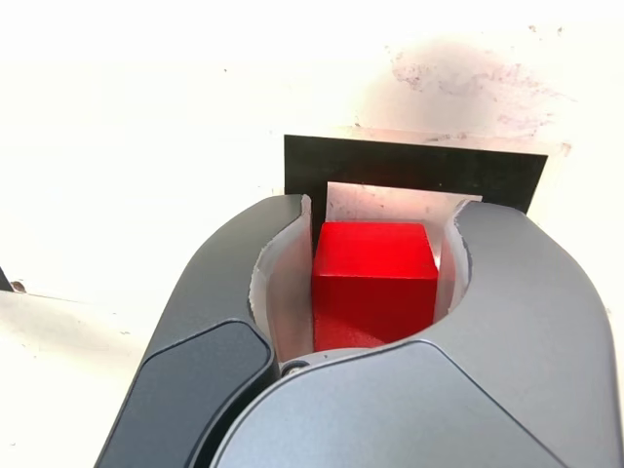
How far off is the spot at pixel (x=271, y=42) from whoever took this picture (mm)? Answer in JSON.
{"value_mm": 133}
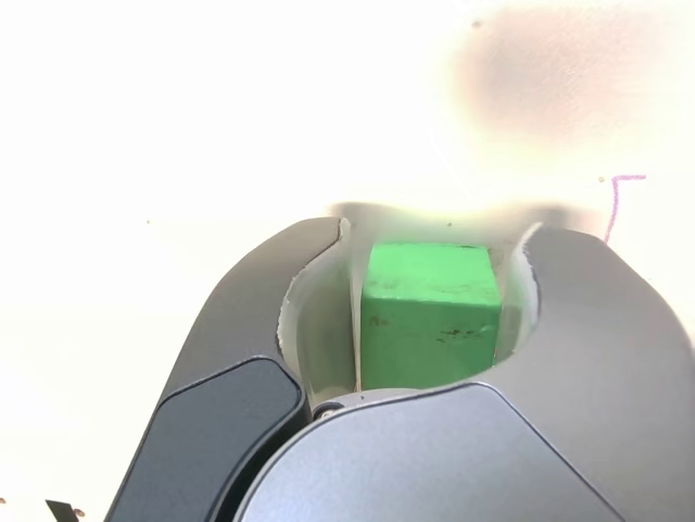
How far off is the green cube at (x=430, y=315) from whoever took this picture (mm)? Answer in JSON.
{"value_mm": 122}
